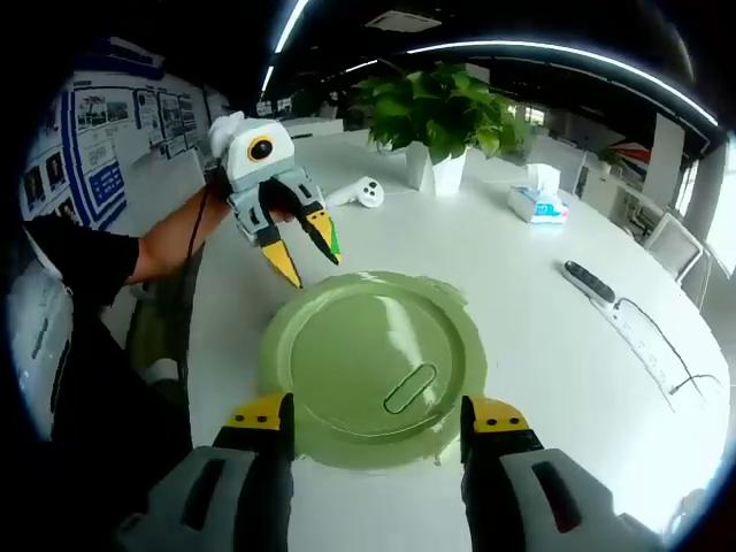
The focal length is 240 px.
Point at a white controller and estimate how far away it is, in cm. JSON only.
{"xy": [366, 190], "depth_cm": 47.5}
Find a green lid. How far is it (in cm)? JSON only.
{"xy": [376, 351], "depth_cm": 17.1}
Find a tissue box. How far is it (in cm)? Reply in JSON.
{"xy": [535, 207], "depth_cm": 44.0}
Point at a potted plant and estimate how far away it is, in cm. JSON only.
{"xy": [441, 112], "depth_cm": 36.6}
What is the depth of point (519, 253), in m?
0.385
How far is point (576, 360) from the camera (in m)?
0.225
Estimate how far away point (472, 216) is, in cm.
47.5
